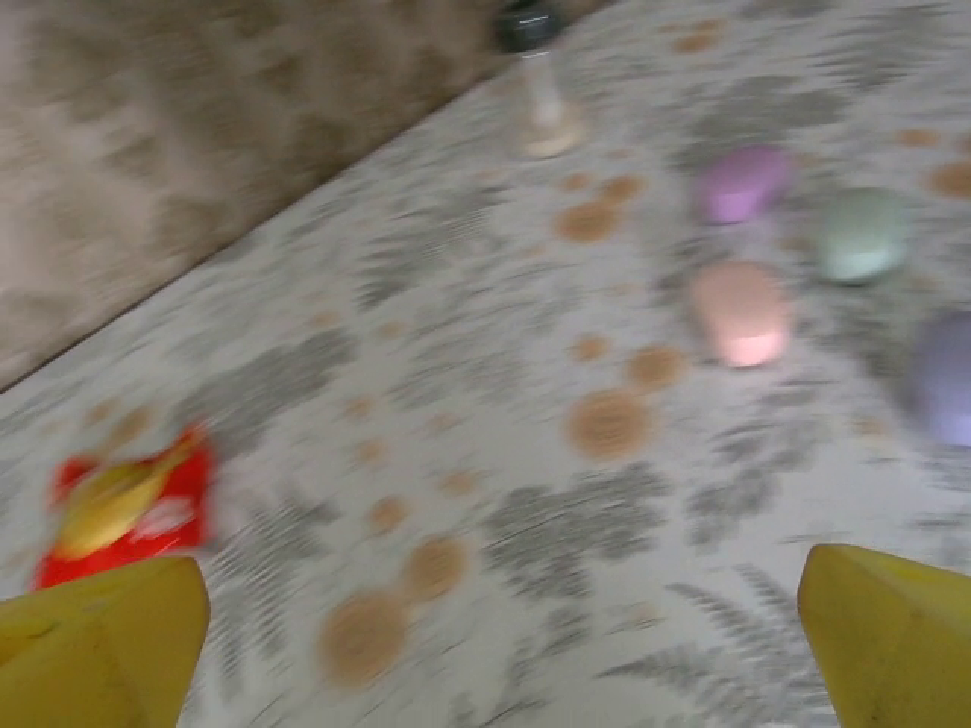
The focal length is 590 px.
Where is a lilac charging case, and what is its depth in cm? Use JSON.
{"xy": [747, 181], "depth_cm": 35.0}
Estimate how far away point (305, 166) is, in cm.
55.7
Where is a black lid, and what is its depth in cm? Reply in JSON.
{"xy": [527, 23], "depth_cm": 41.0}
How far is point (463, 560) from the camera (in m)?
0.261
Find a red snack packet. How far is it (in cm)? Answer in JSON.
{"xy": [140, 508], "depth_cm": 29.8}
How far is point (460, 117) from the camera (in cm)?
58.2
